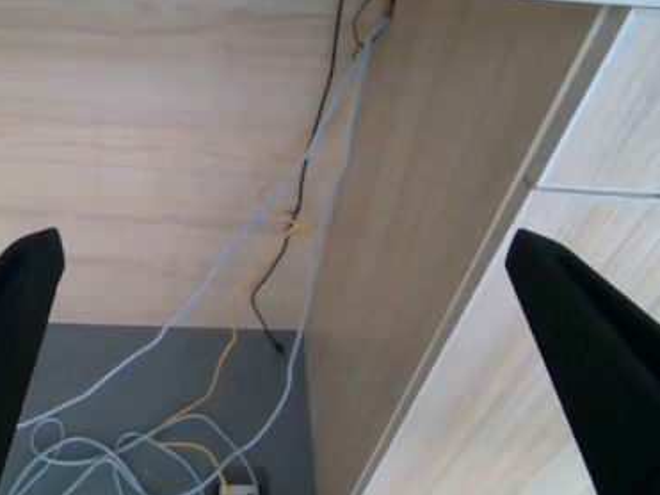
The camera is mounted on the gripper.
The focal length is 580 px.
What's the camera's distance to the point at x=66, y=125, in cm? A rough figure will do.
About 88 cm

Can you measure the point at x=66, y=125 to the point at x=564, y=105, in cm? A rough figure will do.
About 73 cm

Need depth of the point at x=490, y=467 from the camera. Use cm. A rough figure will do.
About 74 cm

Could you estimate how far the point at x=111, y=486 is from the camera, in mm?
About 988 mm

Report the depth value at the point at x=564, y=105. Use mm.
About 409 mm

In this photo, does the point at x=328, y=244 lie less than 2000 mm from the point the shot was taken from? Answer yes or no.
Yes

